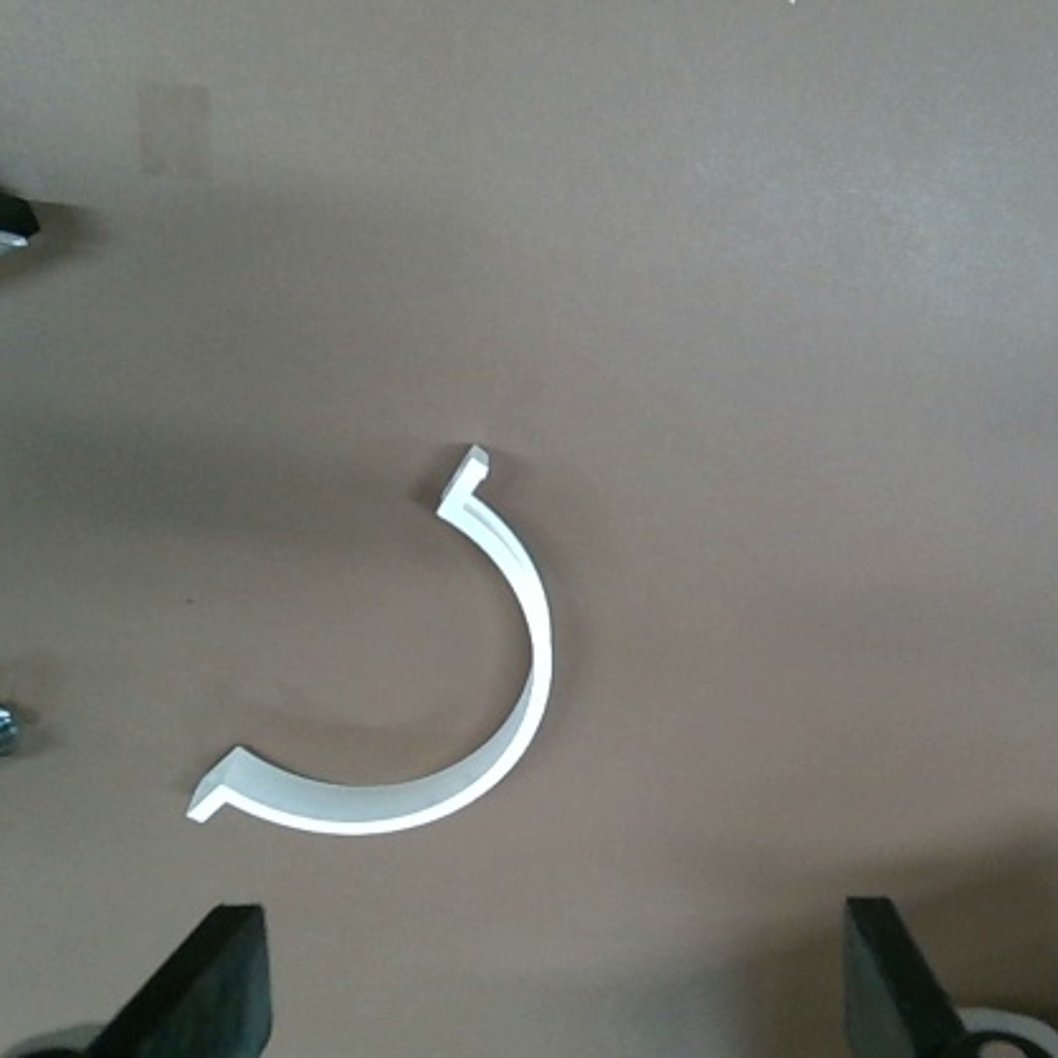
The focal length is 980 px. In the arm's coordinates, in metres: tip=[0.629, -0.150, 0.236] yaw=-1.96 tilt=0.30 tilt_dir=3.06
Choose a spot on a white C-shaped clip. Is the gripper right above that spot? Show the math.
White C-shaped clip: pixel (307, 806)
Where the gripper would land: (536, 489)
Offset right in the image: about -0.104 m
Offset up in the image: about -0.128 m
Image right, in the arm's axes = (cos(yaw), sin(yaw)) = (cos(-1.96), sin(-1.96)) = (-0.379, -0.925)
Image up, in the arm's axes = (-sin(yaw), cos(yaw)) = (0.925, -0.379)
Move = offset right * image right + offset up * image up = -0.104 * (-0.379, -0.925) + (-0.128) * (0.925, -0.379) = (-0.079, 0.145) m
New position = tip + move = (0.629, -0.150) + (-0.079, 0.145) = (0.550, -0.005) m
Length of the move = sqrt((-0.079)^2 + 0.145^2) = 0.165 m
Lined up (within 0.02 m)? 0.165 >= 0.02, so no
